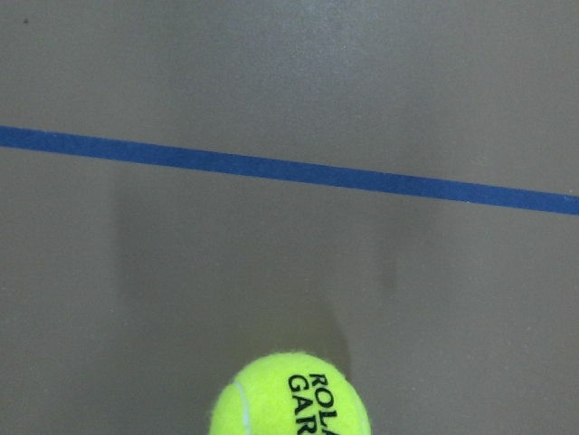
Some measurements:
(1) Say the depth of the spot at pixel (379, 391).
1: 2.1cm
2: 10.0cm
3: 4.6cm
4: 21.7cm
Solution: 4
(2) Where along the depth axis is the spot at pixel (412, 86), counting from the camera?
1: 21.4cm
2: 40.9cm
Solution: 1
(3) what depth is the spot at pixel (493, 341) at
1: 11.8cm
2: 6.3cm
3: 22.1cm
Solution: 3
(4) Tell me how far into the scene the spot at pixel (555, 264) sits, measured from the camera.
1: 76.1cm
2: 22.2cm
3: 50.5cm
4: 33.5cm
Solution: 2
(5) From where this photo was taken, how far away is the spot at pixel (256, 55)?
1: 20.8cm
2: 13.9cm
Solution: 1
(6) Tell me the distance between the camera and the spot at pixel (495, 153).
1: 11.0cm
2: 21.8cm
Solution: 2
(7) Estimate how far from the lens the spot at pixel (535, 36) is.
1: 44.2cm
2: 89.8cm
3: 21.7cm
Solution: 3
